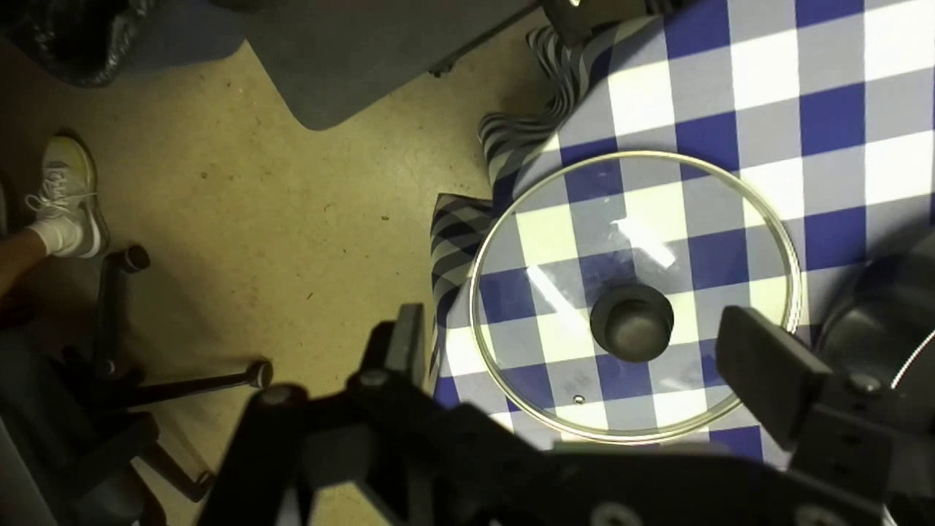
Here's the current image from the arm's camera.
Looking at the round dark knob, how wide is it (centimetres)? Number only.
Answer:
5.7
